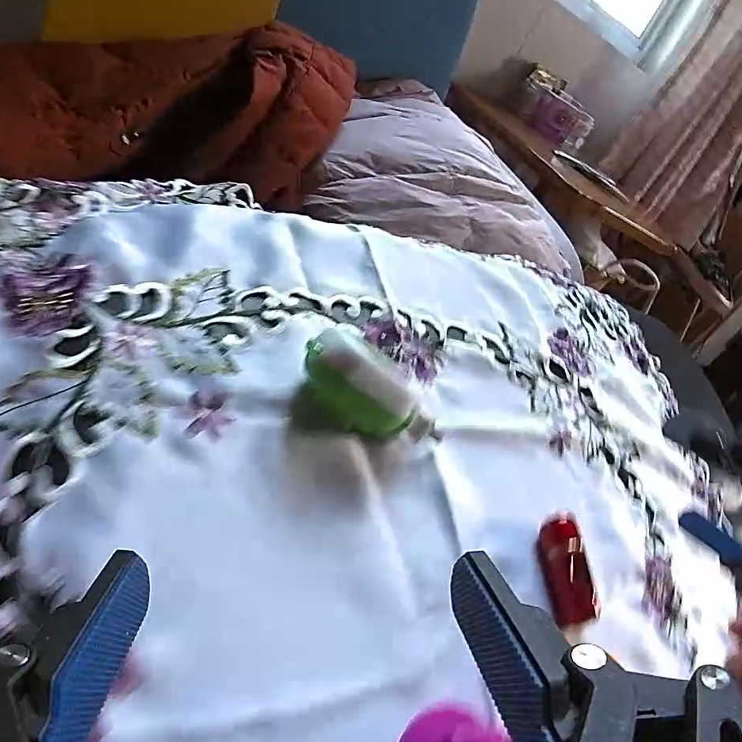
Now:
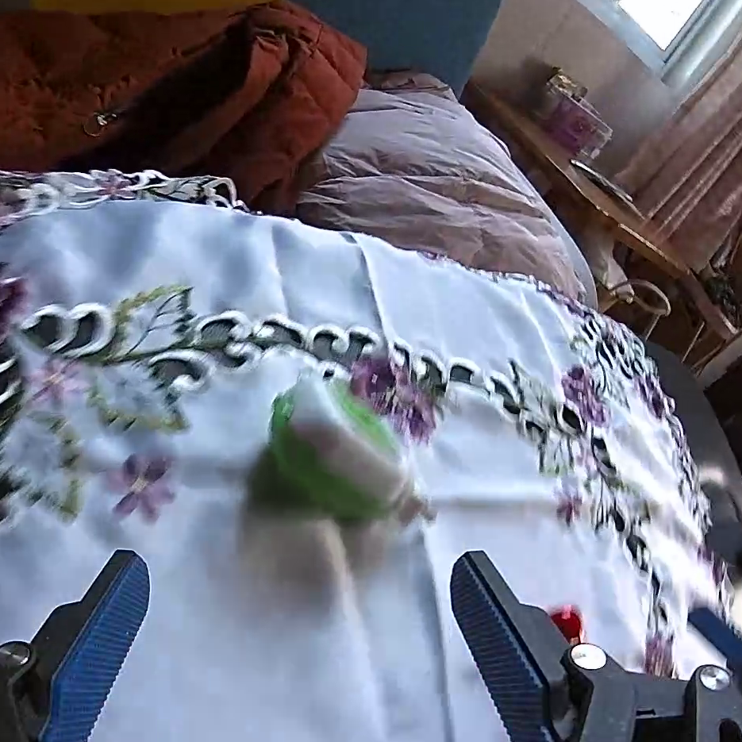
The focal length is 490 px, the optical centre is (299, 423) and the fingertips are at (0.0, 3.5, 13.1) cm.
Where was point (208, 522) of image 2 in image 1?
[260, 440]
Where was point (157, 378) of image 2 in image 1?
[210, 336]
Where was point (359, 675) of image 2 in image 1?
[390, 563]
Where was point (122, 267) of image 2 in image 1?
[170, 255]
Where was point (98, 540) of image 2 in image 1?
[174, 454]
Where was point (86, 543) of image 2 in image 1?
[164, 456]
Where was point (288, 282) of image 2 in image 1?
[306, 264]
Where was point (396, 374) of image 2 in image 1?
[401, 332]
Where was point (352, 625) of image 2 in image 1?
[381, 522]
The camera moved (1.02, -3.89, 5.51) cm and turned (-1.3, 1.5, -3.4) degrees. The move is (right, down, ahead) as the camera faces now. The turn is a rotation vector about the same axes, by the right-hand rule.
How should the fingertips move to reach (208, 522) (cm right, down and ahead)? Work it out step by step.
Match in image 1: (260, 440)
Lens distortion: small
With the camera's turn undone = (260, 440) rotated by (1.3, -1.5, 3.4) degrees = (246, 426)
Shift in y = 426 - 522 = -96 px
Pixels from centre = 426 - 423 = 3 px
Depth = (focal length * move down - pixels from centre * move ahead) / shift = (490 * (-3.89) - 3 * 5.51) / (-96) = (-1906.1 - 16.53) / (-96) = -1922.63 / (-96) = 20.0 cm
Right of the camera ≈ -3.8 cm
Down from the camera ≈ 4.2 cm
Offset = (right, down, depth) - fingertips = (-3.8, 4.2, 20.0) - (0.0, 3.5, 13.1) = (-3.8, 0.7, 6.9) cm
If I closed now, would that point be between the fingertips? no
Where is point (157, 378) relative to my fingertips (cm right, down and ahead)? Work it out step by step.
Match in image 1: (210, 336)
Lens distortion: small
With the camera's turn undone = (210, 336) rotated by (1.3, -1.5, 3.4) degrees = (202, 318)
Shift in y = 318 - 378 = -60 px
Pixels from centre = 318 - 423 = -105 px
Depth = (focal length * move down - pixels from centre * move ahead) / shift = (490 * (-3.89) - (-105) * 5.51) / (-60) = (-1906.1 - (-578.55)) / (-60) = -1327.55 / (-60) = 22.1 cm
Right of the camera ≈ -6.6 cm
Down from the camera ≈ -2.1 cm
Offset = (right, down, depth) - fingertips = (-6.6, -2.1, 22.1) - (0.0, 3.5, 13.1) = (-6.6, -5.6, 9.0) cm
If I closed now, would that point be between the fingertips? no
